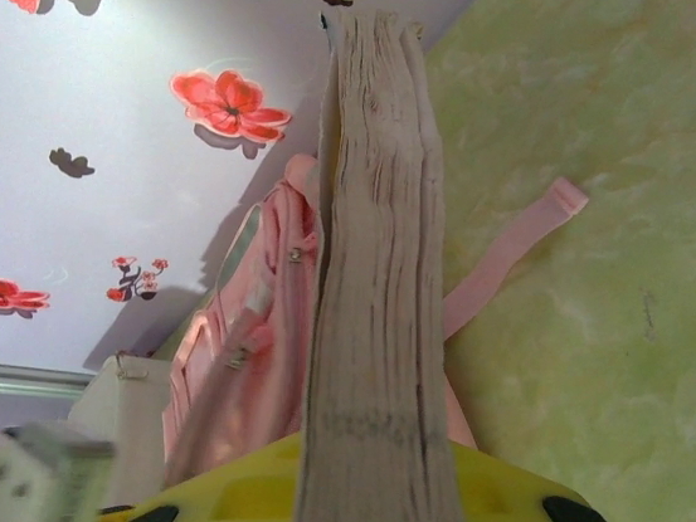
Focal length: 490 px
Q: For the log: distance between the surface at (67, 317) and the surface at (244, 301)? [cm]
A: 40.0 centimetres.
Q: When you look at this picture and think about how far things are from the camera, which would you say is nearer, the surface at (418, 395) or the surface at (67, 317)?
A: The surface at (418, 395).
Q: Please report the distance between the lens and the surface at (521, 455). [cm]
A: 27.9 centimetres.
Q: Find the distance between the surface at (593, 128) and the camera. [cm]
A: 29.5 centimetres.
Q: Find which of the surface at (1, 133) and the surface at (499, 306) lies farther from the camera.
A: The surface at (1, 133).
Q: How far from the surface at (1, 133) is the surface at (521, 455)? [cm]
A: 51.7 centimetres.
